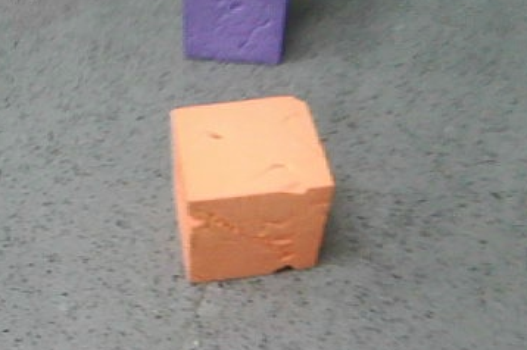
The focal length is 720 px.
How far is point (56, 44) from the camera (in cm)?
46.8
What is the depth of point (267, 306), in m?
0.342
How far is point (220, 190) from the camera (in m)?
0.306
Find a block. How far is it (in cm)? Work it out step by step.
Location: (253, 181)
Edge pixels: (244, 102), (264, 274)
Size in pixels = sqrt((264 - 244)^2 + (274 - 102)^2) = 173 px
True size: about 8.1 cm
Distance = focal length * true size / size in pixels = 720 * 8.1 / 173 = 33.7 cm
